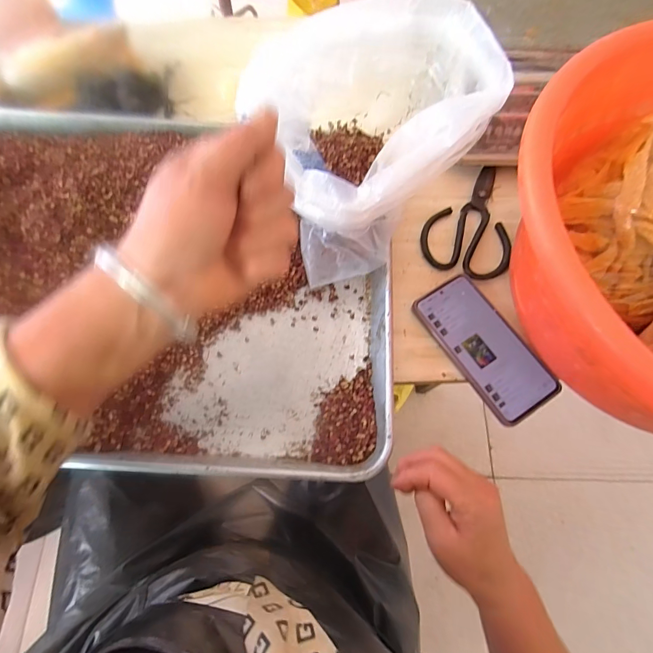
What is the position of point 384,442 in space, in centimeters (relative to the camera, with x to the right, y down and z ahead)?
(5.3, 10.7, 34.3)

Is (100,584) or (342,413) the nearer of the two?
(342,413)

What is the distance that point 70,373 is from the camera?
19.9 cm

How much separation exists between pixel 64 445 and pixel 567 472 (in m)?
1.271

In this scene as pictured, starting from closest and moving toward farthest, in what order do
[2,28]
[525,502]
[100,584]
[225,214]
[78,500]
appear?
[225,214] < [100,584] < [78,500] < [2,28] < [525,502]

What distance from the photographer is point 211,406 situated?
1.269 ft

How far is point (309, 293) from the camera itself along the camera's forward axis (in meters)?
0.435

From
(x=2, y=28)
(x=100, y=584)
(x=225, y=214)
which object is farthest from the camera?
(x=2, y=28)

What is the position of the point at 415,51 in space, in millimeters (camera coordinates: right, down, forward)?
(97, -300, 420)

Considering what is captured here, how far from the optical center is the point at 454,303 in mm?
429

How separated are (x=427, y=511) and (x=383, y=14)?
0.454 meters

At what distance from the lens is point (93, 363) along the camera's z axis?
0.667 ft

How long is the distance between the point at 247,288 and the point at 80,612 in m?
0.462

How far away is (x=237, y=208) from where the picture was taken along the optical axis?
19.9cm

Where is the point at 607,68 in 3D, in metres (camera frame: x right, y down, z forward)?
(0.269, -0.248, 0.375)

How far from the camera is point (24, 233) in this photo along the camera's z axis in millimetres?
325

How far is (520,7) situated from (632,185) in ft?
1.060

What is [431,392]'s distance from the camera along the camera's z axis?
1.160 m

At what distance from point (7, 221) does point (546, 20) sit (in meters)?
0.644

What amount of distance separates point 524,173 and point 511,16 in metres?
0.333

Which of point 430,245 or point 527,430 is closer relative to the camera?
point 430,245

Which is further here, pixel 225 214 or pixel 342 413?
pixel 342 413

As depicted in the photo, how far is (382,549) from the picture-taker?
0.479 metres
